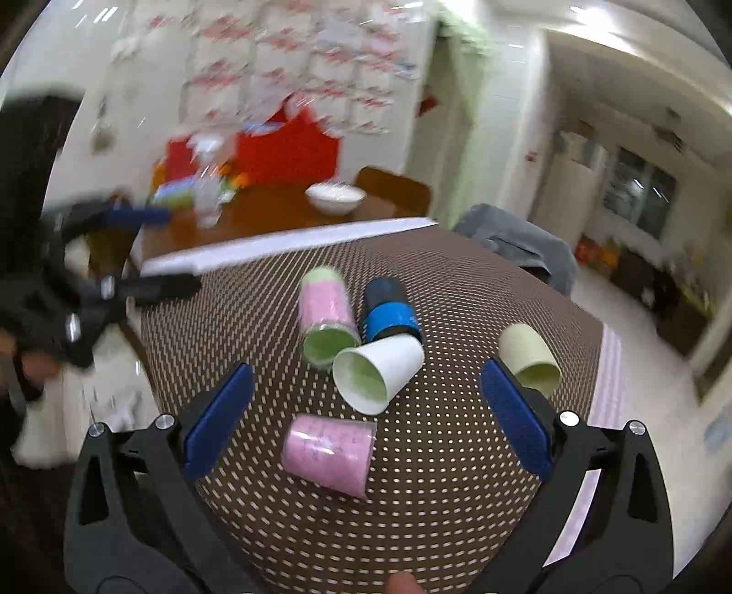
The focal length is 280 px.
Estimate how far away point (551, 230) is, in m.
3.136
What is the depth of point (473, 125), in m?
1.968
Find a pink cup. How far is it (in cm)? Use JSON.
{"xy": [329, 452], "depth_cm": 17.6}
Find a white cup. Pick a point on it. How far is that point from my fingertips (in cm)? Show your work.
Where the fingertips would meet: at (369, 361), depth ~ 12.9 cm
White cup: at (372, 388), depth ~ 29.4 cm
Ahead = object depth - fingertip depth = 29.4 - 12.9 = 16.5 cm
Right of the fingertips ~ 0.4 cm
Down from the fingertips ~ 7.9 cm
Straight-line distance = sqrt(ahead**2 + right**2 + down**2) = sqrt(16.5**2 + 0.4**2 + 7.9**2) = 18.3 cm
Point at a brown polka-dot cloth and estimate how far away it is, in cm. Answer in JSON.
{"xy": [448, 491], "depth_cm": 20.7}
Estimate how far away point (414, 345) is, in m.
0.310
